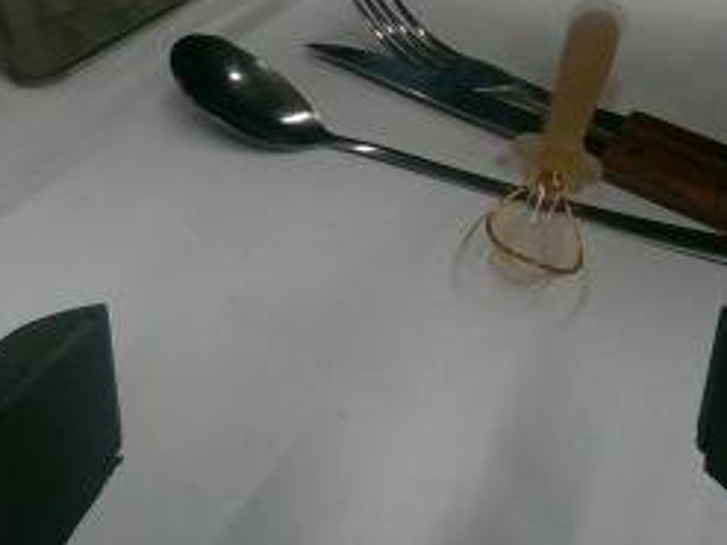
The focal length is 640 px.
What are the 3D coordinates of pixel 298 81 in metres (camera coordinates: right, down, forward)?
(-0.023, -0.066, 0.222)

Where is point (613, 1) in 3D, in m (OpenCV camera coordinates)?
(0.111, -0.120, 0.287)

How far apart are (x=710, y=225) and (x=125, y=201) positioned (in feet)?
0.56

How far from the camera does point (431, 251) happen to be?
0.580 feet

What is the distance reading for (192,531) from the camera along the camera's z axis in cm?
12.2

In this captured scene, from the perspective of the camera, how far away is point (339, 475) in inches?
5.23

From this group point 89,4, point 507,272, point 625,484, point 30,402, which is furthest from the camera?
point 89,4

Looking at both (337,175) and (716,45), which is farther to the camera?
(716,45)

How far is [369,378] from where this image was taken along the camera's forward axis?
0.15m

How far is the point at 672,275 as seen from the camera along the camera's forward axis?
7.11 inches

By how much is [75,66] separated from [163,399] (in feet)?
0.44

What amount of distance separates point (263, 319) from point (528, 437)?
6.8cm

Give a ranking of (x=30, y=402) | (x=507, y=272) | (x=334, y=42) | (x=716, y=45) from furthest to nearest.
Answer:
(x=716, y=45)
(x=334, y=42)
(x=507, y=272)
(x=30, y=402)

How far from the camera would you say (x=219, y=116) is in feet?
0.61

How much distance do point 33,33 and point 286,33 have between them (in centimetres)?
8.8

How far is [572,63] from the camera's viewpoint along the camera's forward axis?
21.2 centimetres

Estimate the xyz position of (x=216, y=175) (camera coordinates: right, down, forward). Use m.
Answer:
(-0.043, -0.028, 0.188)

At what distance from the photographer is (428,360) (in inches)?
6.06

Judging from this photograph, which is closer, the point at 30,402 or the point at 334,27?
the point at 30,402

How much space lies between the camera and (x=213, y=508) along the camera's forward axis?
126 millimetres

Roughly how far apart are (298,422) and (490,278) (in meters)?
0.07

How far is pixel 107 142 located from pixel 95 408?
0.14 m

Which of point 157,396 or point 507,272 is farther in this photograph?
point 507,272
